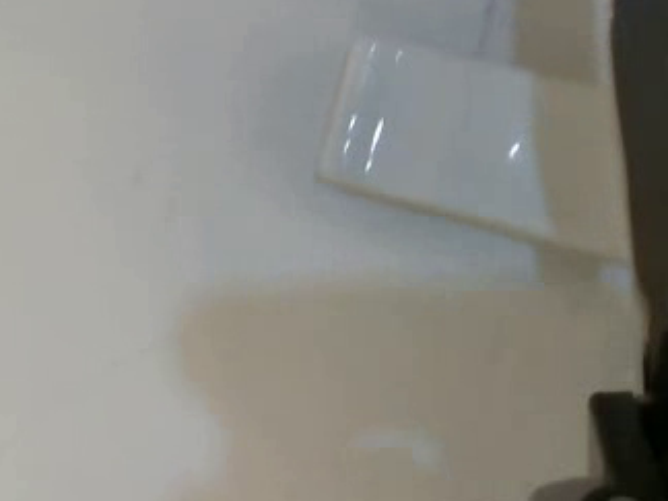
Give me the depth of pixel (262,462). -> 277 mm
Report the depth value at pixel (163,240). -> 284 mm
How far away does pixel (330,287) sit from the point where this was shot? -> 273 mm
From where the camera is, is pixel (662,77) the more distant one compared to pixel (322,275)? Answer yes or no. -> No
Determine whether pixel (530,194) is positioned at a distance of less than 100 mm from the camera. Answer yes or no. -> No
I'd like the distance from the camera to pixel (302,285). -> 275 mm
